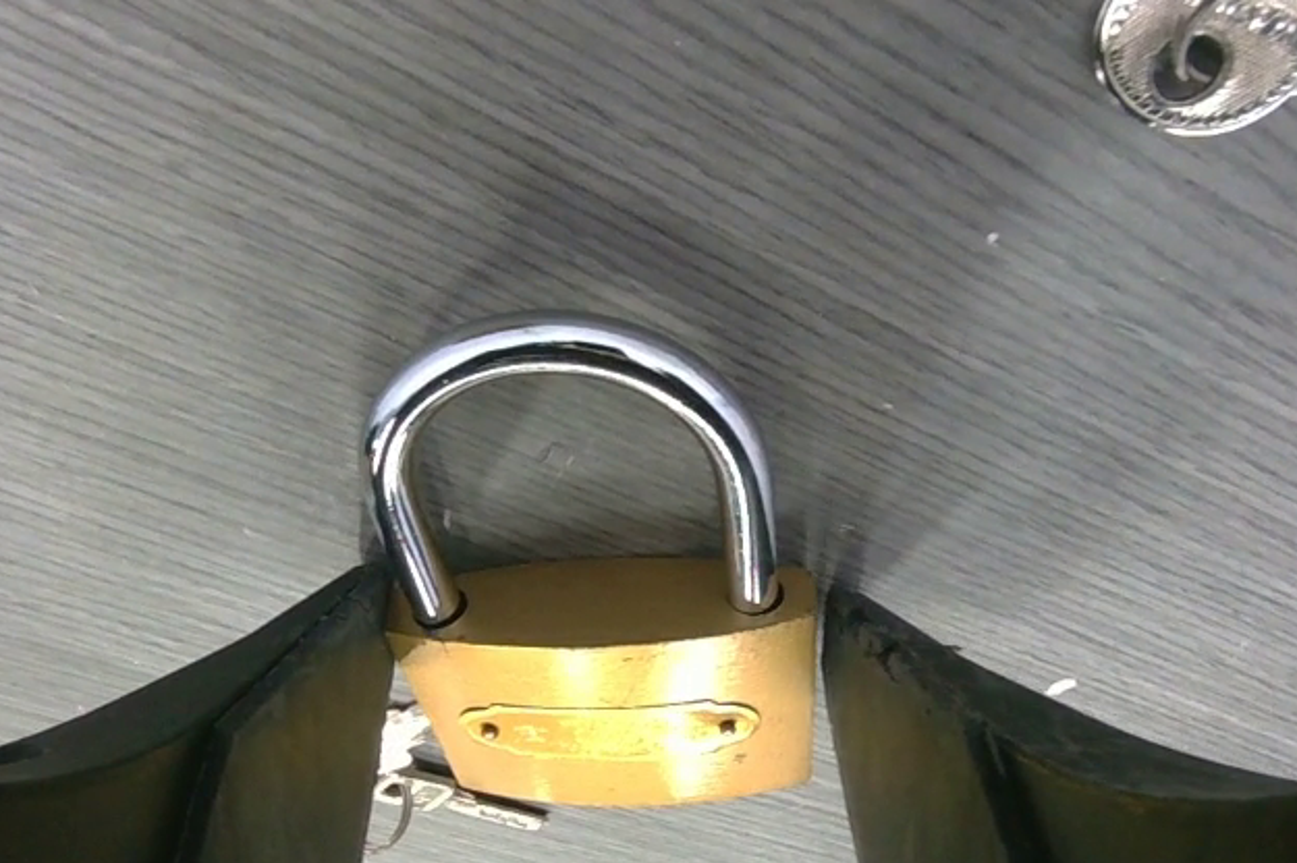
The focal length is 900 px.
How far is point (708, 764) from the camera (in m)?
0.14
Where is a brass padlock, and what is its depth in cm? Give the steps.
Pixel: (606, 673)
Edges: (401, 585), (773, 537)
Span in the image = sqrt((773 - 401)**2 + (585 - 537)**2) = 375 px
True span ~ 5.5 cm
Depth = focal length * true span / span in the image = 900 * 5.5 / 375 = 13.2 cm
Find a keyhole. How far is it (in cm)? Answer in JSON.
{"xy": [1206, 52], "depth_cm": 8.5}
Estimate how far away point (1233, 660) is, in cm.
15.7
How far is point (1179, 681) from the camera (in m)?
0.16
